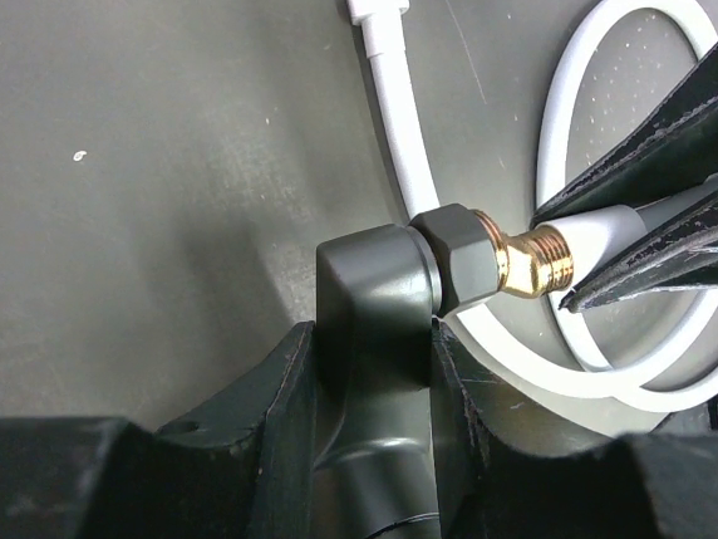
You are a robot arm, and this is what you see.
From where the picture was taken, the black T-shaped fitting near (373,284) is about 11.8 cm away.
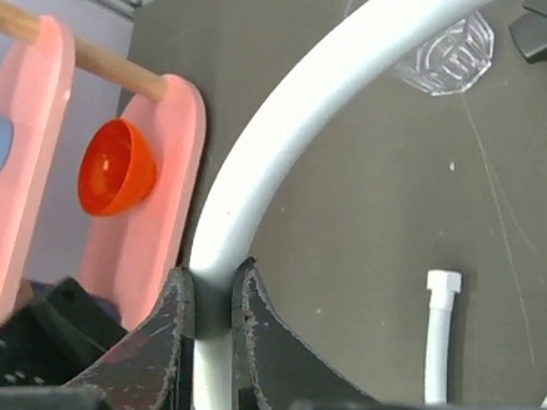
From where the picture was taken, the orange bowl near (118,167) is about 65.7 cm away.
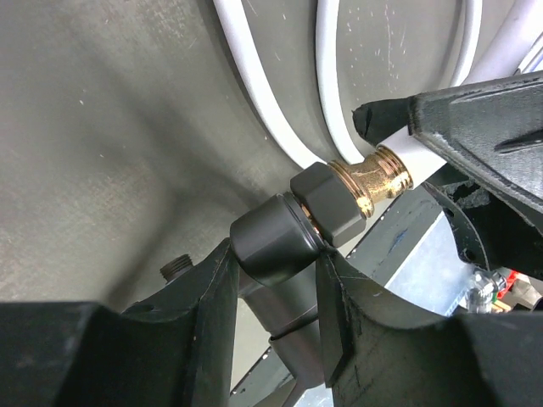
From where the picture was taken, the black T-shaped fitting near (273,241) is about 12.2 cm away.
